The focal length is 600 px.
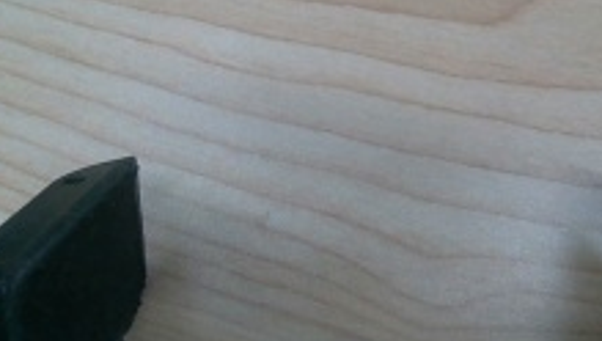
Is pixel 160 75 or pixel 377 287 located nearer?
pixel 377 287

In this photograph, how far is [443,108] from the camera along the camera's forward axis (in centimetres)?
11.8

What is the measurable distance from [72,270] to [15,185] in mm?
52

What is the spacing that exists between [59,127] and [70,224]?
54mm

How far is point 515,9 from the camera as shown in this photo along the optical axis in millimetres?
128

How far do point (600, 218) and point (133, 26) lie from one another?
0.102 m

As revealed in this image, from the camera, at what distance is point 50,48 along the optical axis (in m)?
0.128

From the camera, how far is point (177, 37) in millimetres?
128

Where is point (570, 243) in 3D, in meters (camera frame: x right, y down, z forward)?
(0.048, 0.013, 0.104)

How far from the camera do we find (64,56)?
127mm

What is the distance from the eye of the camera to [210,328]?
100 mm

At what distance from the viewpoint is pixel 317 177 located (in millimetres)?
112

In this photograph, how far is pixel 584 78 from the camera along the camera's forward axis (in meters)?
0.120

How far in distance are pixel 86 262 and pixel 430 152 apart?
0.066 meters

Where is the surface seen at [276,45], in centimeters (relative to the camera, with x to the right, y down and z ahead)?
(-0.5, -2.6, 12.6)

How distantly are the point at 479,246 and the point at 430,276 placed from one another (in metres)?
0.011

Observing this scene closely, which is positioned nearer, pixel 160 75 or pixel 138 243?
pixel 138 243

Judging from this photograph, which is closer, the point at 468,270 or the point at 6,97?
the point at 468,270

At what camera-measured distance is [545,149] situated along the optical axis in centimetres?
11.3

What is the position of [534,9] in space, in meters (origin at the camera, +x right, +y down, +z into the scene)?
(0.051, -0.035, 0.128)

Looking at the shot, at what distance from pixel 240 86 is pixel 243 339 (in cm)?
5.0
